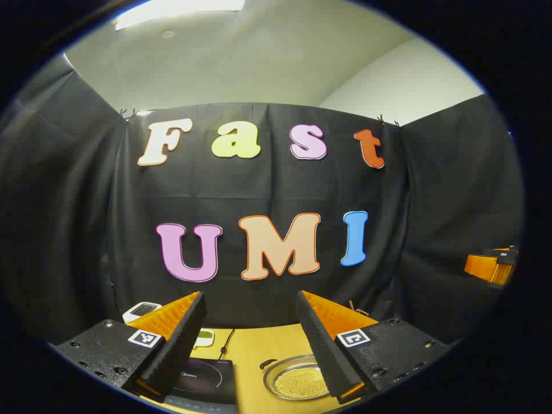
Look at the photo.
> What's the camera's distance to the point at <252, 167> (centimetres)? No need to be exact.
78 centimetres
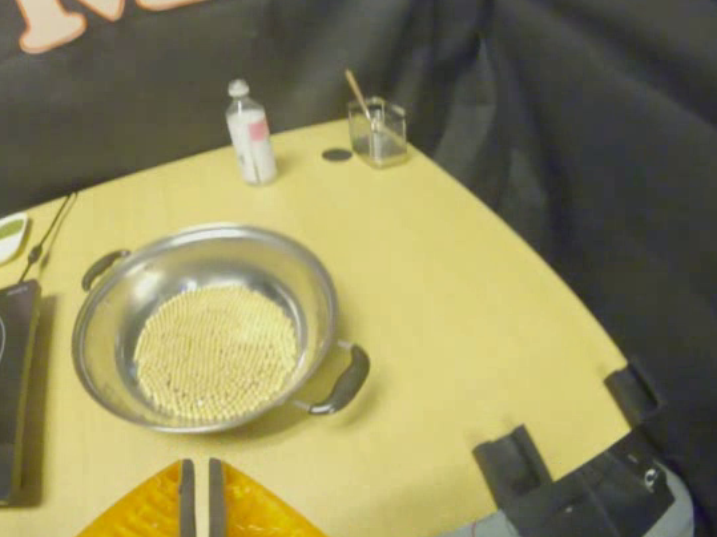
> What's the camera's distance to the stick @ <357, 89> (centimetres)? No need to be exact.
79 centimetres
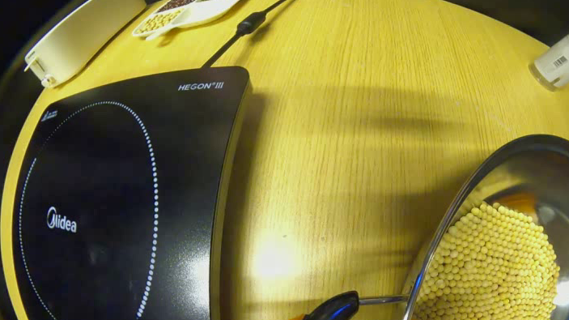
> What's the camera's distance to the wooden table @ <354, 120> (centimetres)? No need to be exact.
20 centimetres
